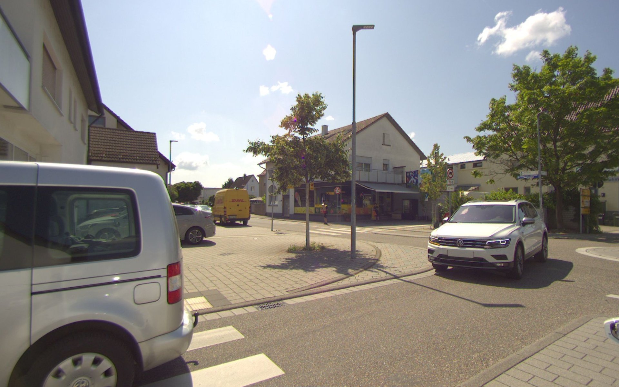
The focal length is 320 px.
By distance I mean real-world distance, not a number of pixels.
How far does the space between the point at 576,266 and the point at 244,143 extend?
9287 mm

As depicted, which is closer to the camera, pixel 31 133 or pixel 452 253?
pixel 452 253

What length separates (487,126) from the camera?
72.2 ft

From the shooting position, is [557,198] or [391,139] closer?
[557,198]

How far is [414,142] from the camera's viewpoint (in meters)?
34.5

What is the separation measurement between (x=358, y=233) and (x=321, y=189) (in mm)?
21937

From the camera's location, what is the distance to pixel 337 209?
2889 centimetres

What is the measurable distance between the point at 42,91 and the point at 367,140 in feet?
84.7

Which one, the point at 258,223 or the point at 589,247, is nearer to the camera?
the point at 589,247

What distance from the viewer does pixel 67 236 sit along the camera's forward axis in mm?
2538

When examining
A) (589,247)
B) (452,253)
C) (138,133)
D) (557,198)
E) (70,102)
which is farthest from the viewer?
(138,133)

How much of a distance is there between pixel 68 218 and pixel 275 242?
9.12 meters

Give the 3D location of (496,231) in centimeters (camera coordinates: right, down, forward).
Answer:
(384, 72, 661)

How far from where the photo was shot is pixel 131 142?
21.1m

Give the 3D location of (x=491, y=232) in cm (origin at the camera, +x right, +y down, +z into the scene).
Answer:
(373, 73, 659)

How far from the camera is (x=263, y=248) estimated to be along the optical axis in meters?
10.4

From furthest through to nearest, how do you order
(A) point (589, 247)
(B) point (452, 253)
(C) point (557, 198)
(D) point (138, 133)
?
1. (D) point (138, 133)
2. (C) point (557, 198)
3. (A) point (589, 247)
4. (B) point (452, 253)

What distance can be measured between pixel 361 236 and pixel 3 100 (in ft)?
42.4

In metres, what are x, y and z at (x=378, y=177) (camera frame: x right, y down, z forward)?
(6.25, -1.69, 29.92)

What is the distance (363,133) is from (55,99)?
2427 cm

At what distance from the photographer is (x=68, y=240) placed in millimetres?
2537

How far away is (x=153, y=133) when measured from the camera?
2260 cm

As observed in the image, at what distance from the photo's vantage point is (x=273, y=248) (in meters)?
10.3
